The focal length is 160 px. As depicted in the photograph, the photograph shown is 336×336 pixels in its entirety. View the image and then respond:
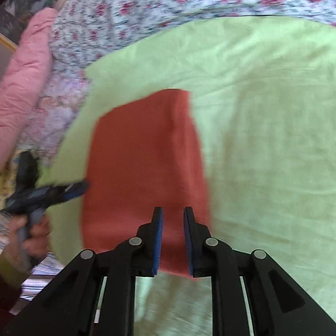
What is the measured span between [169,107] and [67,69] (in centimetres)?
65.8

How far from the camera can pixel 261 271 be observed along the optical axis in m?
0.052

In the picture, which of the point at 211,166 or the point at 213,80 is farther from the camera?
the point at 213,80

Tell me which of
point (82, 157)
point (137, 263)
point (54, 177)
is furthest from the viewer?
point (54, 177)

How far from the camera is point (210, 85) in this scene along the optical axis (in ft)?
0.827

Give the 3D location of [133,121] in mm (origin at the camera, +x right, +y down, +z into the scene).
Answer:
(-60, -79, 264)

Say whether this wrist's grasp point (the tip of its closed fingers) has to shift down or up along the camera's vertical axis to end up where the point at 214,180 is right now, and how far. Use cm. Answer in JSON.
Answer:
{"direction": "up", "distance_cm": 2.4}

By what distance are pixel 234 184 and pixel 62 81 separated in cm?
74.4

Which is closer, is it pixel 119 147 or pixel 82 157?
pixel 119 147

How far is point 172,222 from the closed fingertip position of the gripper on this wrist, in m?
0.052

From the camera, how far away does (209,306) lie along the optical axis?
120 millimetres

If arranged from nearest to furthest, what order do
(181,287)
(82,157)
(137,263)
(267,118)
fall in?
(137,263), (181,287), (267,118), (82,157)

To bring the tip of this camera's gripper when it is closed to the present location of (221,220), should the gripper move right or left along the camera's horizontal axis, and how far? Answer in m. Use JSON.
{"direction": "right", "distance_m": 0.055}

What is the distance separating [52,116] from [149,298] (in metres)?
0.684

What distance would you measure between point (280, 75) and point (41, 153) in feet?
2.732

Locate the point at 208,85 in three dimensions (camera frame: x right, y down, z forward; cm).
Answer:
(7.1, -14.9, 25.5)

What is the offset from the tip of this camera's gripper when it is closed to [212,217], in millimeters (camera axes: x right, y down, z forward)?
(47, 18, 45)

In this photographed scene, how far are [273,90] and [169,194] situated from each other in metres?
0.210

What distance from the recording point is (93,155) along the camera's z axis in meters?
0.299

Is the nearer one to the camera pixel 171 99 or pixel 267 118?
pixel 267 118

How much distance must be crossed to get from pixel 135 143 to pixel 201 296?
22.7 cm

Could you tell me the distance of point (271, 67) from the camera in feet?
0.611

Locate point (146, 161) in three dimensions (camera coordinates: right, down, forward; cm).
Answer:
(-2.9, -1.0, 21.8)

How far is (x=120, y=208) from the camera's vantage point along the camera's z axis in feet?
0.701

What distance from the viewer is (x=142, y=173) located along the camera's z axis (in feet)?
0.702

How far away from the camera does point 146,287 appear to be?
0.180 meters

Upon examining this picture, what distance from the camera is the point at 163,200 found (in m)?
0.188
